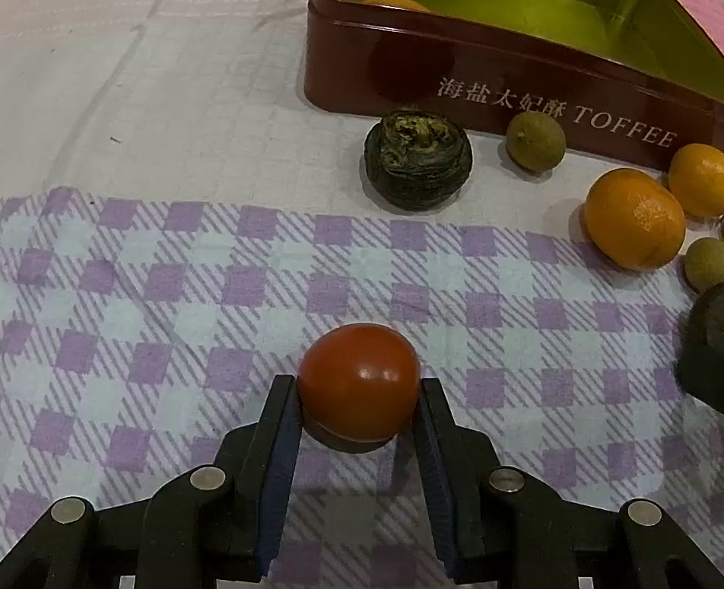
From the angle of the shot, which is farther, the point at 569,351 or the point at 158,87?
the point at 158,87

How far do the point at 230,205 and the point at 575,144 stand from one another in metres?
0.152

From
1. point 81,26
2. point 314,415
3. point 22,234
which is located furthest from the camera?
point 81,26

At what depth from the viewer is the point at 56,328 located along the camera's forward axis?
126mm

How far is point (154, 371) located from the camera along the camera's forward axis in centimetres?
12.6

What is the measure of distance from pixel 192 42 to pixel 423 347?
18.0 centimetres

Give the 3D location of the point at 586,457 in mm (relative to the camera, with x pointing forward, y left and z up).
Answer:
(131, -72, -53)

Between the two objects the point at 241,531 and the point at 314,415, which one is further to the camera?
the point at 314,415

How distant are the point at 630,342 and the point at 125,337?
17.2cm

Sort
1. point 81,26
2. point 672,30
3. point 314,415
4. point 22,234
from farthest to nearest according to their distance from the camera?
1. point 672,30
2. point 81,26
3. point 22,234
4. point 314,415

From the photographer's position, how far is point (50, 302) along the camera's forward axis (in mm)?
129

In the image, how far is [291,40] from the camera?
0.659 feet

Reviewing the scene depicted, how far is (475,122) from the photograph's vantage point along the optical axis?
18.3cm

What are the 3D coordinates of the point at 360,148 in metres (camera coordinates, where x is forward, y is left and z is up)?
(0.174, 0.001, 0.056)

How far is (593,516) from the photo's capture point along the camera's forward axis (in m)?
0.071

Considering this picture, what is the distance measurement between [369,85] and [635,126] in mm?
121

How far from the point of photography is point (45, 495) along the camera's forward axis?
0.103 meters

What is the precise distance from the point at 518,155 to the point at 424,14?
6.6cm

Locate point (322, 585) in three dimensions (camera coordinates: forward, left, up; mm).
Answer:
(107, 10, -78)

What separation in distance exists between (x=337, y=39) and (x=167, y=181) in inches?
3.19

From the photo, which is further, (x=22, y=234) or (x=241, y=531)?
(x=22, y=234)

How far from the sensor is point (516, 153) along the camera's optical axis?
0.173 m

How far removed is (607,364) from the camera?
14.6cm
